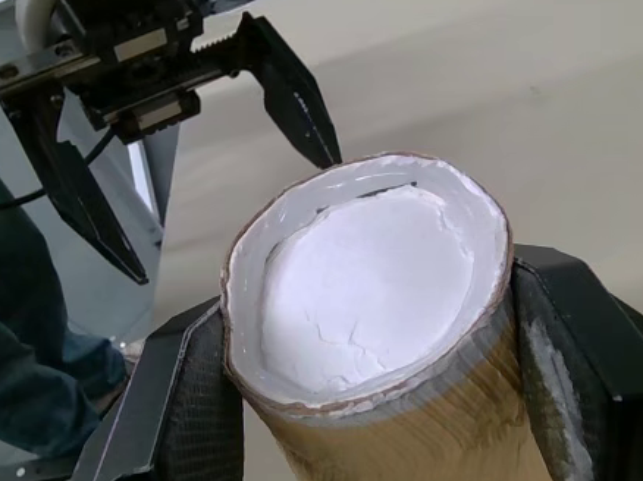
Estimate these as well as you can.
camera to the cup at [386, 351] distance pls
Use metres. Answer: about 0.083 m
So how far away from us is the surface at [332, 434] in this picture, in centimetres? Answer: about 8.0 cm
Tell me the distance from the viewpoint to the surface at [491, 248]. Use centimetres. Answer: about 8.6 cm
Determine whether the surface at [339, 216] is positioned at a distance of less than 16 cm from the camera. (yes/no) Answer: yes
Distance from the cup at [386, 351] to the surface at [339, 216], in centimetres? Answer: about 3.1 cm
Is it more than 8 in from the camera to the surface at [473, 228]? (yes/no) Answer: no
